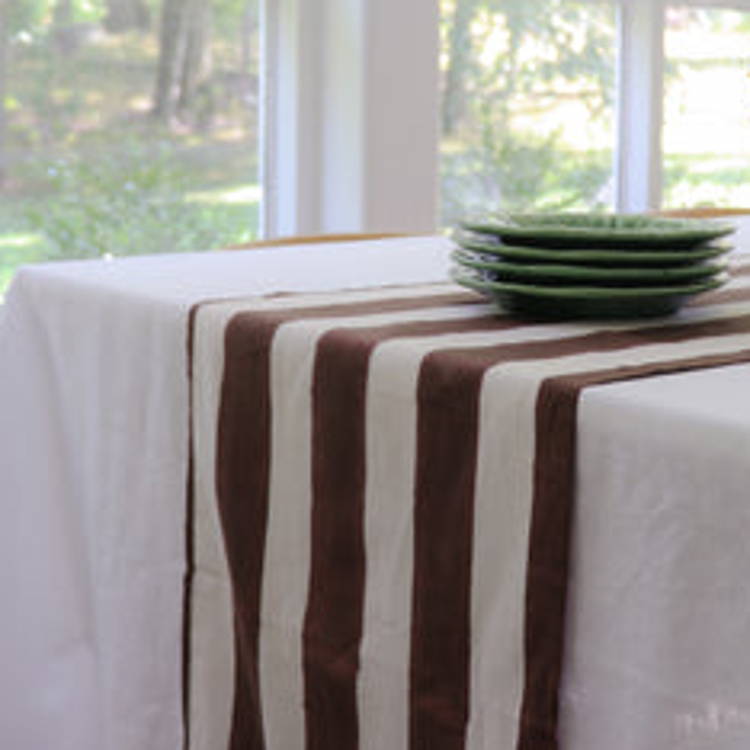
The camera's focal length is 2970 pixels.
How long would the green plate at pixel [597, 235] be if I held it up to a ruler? 20 centimetres
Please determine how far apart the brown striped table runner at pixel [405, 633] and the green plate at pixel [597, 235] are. 33 centimetres
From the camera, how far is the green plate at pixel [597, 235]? 221 centimetres
